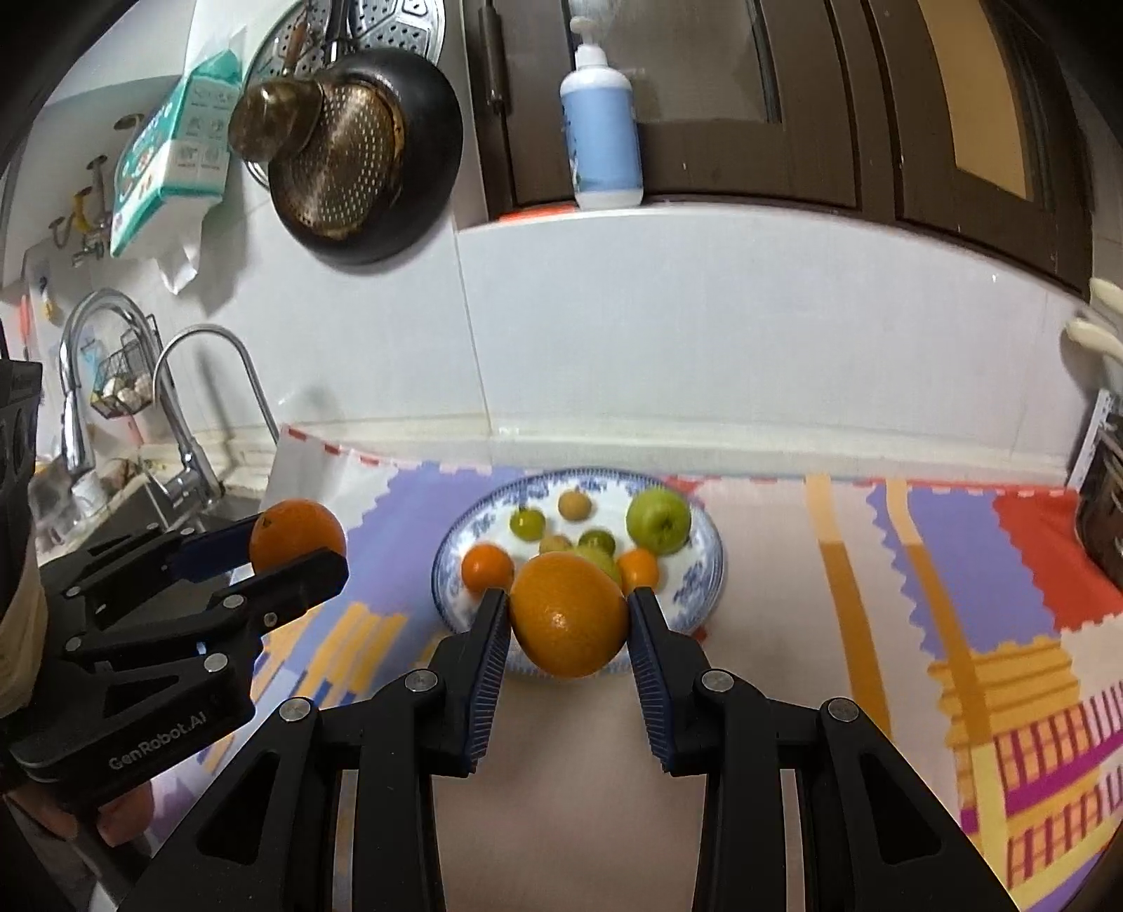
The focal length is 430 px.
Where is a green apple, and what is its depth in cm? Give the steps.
Position in the image: (657, 514)
Edge pixels: (630, 504), (688, 536)
Span in the image = √((688 - 630)² + (536 - 504)²) = 66 px
Real span ≈ 4.9 cm
Depth = focal length · real span / span in the image = 430 · 4.9 / 66 = 31.9 cm
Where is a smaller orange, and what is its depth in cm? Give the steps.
Position in the image: (485, 568)
Edge pixels: (461, 572), (512, 563)
Span in the image = √((512 - 461)² + (572 - 563)²) = 52 px
Real span ≈ 3.7 cm
Depth = focal length · real span / span in the image = 430 · 3.7 / 52 = 30.6 cm
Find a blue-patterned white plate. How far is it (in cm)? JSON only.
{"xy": [692, 577], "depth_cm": 28.9}
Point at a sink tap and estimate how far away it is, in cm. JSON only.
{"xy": [196, 479], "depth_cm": 48.0}
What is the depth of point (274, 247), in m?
0.36
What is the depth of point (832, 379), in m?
0.32
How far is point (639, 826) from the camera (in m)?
0.16
